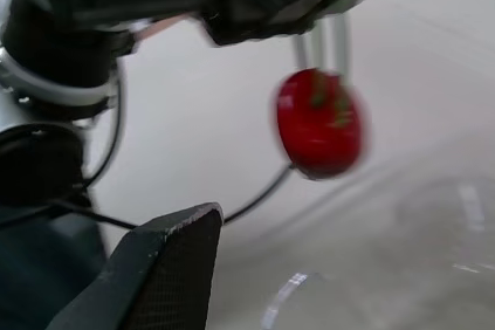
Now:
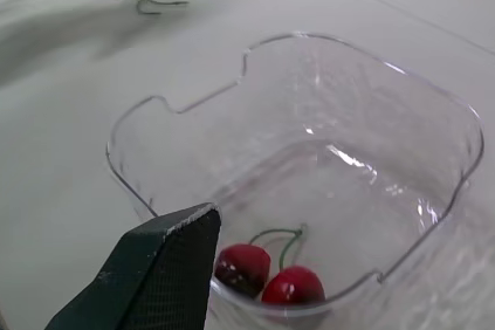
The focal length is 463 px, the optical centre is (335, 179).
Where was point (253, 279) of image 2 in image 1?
out of view
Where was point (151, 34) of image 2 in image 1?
hidden
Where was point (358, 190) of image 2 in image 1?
out of view
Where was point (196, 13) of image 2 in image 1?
hidden
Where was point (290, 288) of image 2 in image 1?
out of view
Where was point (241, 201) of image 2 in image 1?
out of view
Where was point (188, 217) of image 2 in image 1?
on the gripper
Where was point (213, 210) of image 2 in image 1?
on the gripper
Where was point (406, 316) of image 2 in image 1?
out of view
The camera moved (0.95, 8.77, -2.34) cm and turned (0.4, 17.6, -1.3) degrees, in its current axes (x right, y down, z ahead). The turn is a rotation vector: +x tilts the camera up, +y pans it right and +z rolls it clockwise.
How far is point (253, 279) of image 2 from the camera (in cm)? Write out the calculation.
Same point in image 1: out of view, so can't triangulate
Depth by eye: about 21.9 cm
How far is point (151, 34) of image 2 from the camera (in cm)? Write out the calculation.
Same point in image 1: hidden, so can't triangulate
Depth by eye: about 40.9 cm
